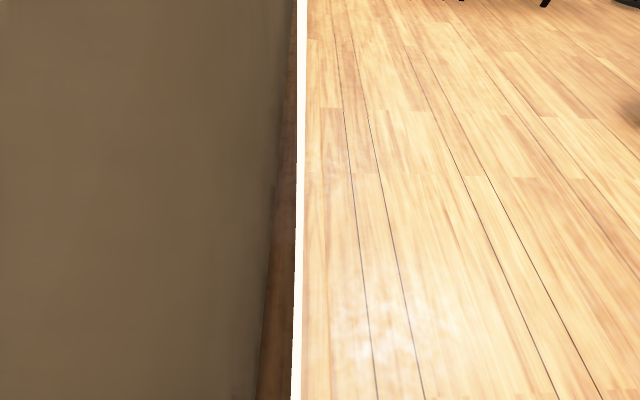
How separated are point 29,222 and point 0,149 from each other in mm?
32

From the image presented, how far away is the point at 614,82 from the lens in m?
1.664

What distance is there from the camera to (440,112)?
4.395ft

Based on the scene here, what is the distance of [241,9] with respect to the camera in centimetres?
42.9

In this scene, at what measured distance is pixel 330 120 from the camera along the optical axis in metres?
1.238

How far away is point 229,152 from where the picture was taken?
0.374 metres

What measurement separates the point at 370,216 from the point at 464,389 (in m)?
0.583

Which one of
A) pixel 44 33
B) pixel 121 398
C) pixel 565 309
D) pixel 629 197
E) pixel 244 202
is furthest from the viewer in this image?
pixel 629 197

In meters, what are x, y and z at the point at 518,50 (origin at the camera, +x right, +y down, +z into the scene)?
(1.568, -1.181, 1.839)

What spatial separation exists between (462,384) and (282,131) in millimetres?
1168

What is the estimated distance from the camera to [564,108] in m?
1.445

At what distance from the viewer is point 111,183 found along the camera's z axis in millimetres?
146

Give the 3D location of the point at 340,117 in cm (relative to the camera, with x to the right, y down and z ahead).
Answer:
(11.1, -44.5, 125.7)

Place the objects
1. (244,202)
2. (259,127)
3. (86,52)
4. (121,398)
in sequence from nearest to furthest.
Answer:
(86,52) → (121,398) → (244,202) → (259,127)

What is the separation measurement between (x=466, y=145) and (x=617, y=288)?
772 mm

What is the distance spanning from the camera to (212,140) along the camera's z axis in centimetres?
30.4

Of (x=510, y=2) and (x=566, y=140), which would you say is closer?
(x=566, y=140)

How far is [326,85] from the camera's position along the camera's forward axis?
4.622ft

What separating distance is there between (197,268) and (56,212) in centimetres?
17.0

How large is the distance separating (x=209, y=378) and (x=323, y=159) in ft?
2.960

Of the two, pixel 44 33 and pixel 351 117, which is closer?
pixel 44 33

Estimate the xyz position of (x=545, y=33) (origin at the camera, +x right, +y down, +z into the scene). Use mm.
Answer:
(1992, -1471, 2057)

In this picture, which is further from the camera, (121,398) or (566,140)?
(566,140)
